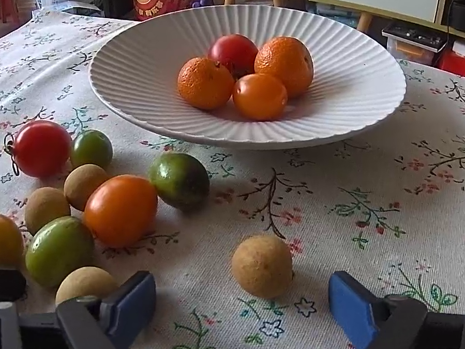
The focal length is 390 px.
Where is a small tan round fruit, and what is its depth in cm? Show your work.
Location: (263, 260)
Edges: (260, 235), (263, 298)
Size in pixels = sqrt((263 - 260)^2 + (298 - 235)^2) = 63 px
Actual size: about 2.5 cm
Distance from the camera = focal length * actual size / size in pixels = 390 * 2.5 / 63 = 15.5 cm
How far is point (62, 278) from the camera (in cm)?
15.1
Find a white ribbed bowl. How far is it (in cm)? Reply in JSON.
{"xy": [357, 87], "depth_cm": 24.5}
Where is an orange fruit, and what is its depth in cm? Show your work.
Location: (205, 82)
Edges: (178, 73), (231, 94)
Size in pixels = sqrt((231 - 178)^2 + (94 - 73)^2) = 57 px
Actual size: about 3.6 cm
Distance from the camera = focal length * actual size / size in pixels = 390 * 3.6 / 57 = 24.6 cm
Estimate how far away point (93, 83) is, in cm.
20.8
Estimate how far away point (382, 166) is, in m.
0.217
